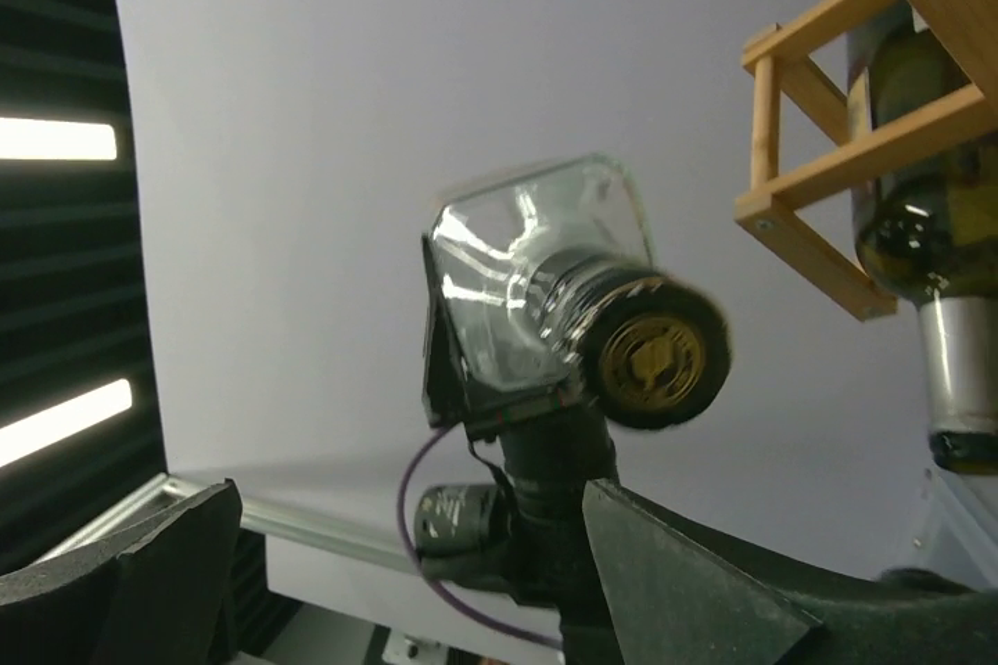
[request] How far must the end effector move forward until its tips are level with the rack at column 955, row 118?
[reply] Approximately 146 millimeters.
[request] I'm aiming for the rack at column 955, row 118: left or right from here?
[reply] I'm going with right.
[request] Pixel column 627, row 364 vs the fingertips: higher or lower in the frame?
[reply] In the frame, pixel column 627, row 364 appears higher than the fingertips.
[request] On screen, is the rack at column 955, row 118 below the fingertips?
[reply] No.
